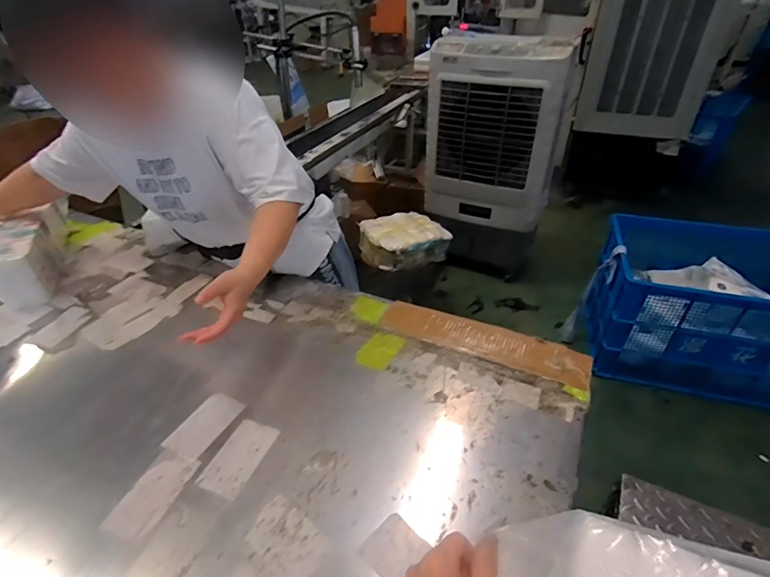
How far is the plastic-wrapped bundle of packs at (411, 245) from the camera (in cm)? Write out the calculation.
Opposite edges: (359, 248), (453, 236)
True span ≈ 39.7 cm
Span in the image = √((453 − 359)² + (248 − 236)²) = 95 px
Focal length ≈ 430 px
Distance = focal length × true span / span in the image = 430 × 39.7 / 95 = 179.7 cm
